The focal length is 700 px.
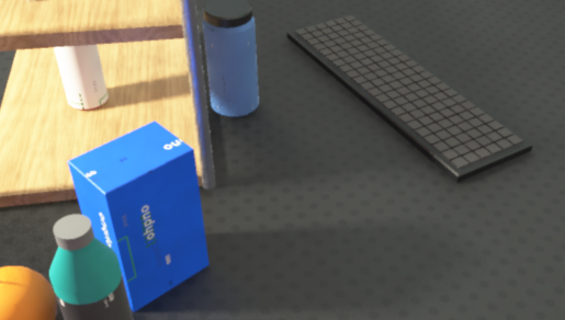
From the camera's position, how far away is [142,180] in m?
0.647

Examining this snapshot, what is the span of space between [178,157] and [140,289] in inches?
5.88

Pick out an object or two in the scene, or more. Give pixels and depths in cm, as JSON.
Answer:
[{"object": "box", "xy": [145, 208], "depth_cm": 66.6}, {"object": "bottle", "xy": [92, 296], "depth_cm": 60.8}, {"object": "keyboard", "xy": [410, 98], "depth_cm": 99.6}]

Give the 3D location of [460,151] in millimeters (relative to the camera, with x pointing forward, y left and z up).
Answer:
(895, -230, 11)

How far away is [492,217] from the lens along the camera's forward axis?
2.693ft

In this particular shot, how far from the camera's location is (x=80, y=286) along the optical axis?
0.600m

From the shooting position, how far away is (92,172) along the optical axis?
0.648 m

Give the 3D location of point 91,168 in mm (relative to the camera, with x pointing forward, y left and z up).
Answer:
(653, 172, -8)

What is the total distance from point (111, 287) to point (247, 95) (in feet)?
1.378

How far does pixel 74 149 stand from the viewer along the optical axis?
91.6 cm

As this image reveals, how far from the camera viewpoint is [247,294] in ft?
2.421

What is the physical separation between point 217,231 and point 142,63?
1.242 ft

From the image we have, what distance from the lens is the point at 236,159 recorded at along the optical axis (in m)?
0.919

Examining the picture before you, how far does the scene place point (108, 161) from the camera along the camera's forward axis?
66.0 centimetres

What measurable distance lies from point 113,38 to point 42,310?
280 mm
